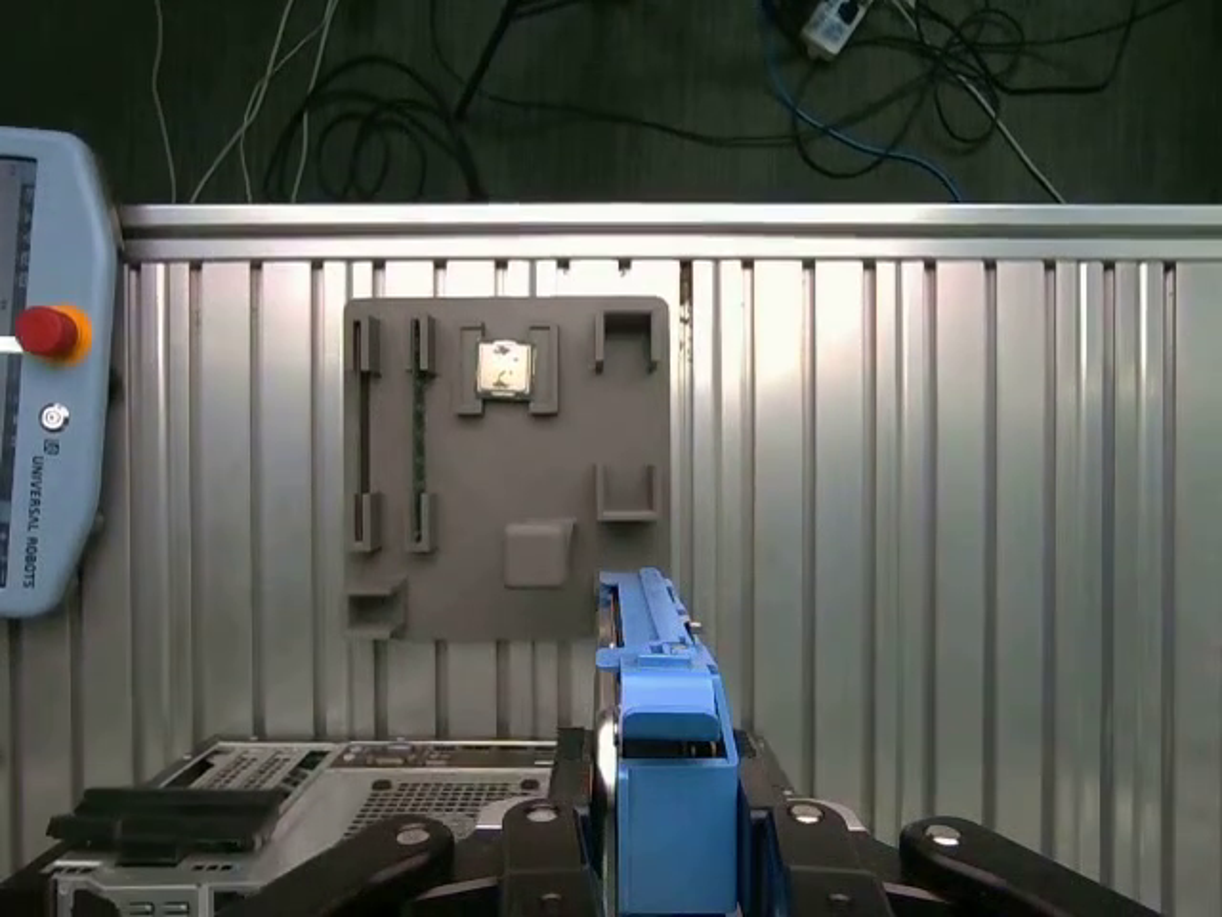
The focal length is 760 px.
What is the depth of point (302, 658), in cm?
49.2
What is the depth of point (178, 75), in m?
1.336
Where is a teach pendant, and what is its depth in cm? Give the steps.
Position in the image: (48, 381)
Endpoints: (59, 132), (59, 604)
Size in pixels = 604 − 132 = 472 px
Real size ≈ 28.7 cm
Distance = focal length × real size / size in pixels = 760 × 28.7 / 472 = 46.2 cm
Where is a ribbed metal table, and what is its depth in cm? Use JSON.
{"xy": [953, 495], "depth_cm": 49.3}
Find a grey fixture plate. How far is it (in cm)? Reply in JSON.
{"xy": [506, 469], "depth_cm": 48.1}
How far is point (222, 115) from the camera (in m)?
1.335
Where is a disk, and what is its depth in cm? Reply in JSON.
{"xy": [659, 749], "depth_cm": 13.3}
